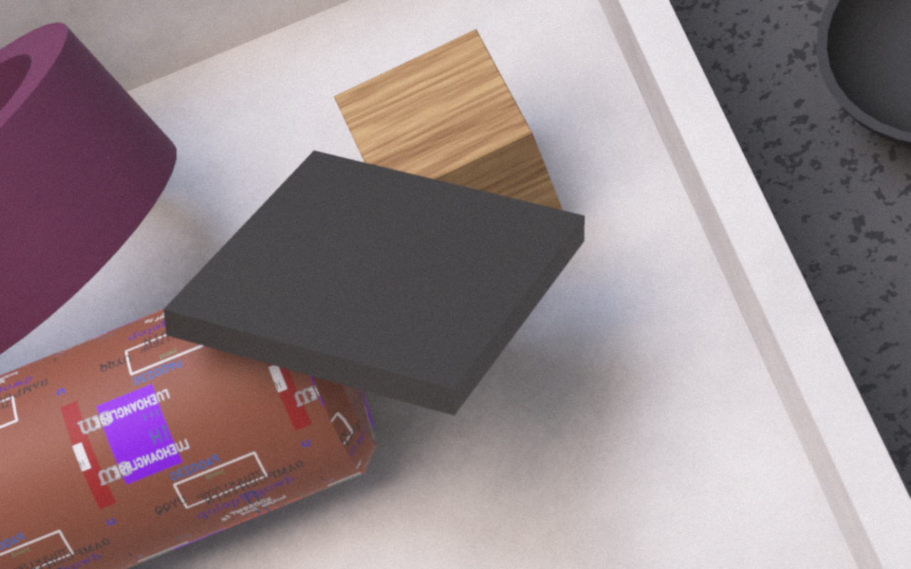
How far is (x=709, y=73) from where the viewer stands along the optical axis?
75.6 centimetres

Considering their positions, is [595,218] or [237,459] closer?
[237,459]

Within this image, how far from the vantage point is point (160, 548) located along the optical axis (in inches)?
26.64

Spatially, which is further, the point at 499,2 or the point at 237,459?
the point at 499,2

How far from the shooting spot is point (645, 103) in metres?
0.752

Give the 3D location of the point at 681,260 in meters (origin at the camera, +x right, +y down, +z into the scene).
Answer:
(0.064, -0.007, 0.714)

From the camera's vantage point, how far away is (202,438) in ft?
2.155

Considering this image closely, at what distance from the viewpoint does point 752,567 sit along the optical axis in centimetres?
64.9

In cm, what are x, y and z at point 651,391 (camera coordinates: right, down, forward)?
(5.4, 3.0, 69.0)

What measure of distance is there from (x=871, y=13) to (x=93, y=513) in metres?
0.271

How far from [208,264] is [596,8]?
18.2 cm

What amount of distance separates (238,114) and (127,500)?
6.92 inches

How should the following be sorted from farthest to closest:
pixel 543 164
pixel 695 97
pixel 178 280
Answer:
pixel 178 280 → pixel 543 164 → pixel 695 97

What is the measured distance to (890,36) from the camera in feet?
2.420

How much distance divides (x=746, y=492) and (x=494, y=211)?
101 millimetres

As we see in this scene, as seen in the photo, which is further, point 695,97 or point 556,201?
point 556,201

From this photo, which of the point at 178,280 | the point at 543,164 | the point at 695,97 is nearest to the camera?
the point at 695,97

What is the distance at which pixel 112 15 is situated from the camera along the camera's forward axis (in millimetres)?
789

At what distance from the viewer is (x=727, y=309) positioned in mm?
699

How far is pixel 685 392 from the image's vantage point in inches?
27.03

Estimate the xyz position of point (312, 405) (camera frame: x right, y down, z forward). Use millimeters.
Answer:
(-38, 32, 656)

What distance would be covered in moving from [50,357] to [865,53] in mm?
252

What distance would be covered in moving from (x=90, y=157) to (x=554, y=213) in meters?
0.132
